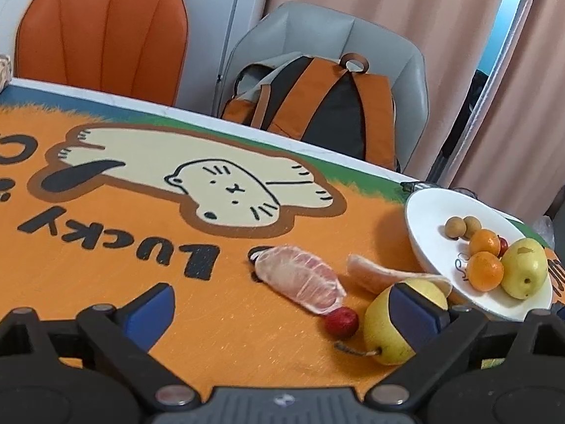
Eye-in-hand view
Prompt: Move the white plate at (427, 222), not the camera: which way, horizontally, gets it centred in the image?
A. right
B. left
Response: B

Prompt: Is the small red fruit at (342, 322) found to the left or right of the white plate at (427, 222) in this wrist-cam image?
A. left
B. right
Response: A

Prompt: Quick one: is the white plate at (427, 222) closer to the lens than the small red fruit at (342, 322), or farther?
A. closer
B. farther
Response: B

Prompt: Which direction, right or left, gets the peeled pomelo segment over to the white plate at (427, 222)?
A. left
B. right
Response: B

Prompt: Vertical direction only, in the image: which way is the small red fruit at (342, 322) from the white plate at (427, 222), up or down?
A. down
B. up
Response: A

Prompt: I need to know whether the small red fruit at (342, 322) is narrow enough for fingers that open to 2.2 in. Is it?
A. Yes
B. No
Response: A

